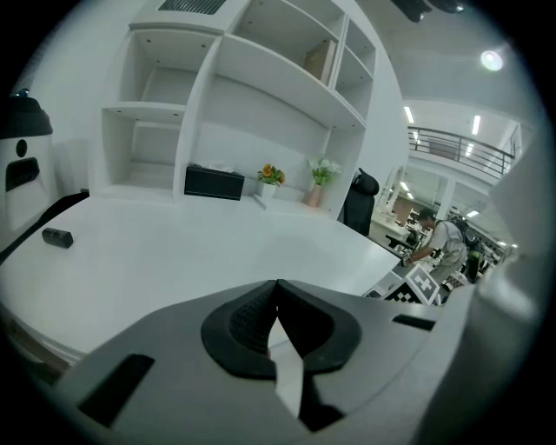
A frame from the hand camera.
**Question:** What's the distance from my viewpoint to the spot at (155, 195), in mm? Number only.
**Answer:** 310

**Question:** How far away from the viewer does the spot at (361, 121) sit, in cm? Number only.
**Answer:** 46.9

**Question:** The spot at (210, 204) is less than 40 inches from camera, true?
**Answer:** Yes

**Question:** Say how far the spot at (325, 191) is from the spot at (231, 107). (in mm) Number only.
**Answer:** 649

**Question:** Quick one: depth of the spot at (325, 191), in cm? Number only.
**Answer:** 73.7

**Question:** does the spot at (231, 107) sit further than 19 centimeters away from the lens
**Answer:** Yes

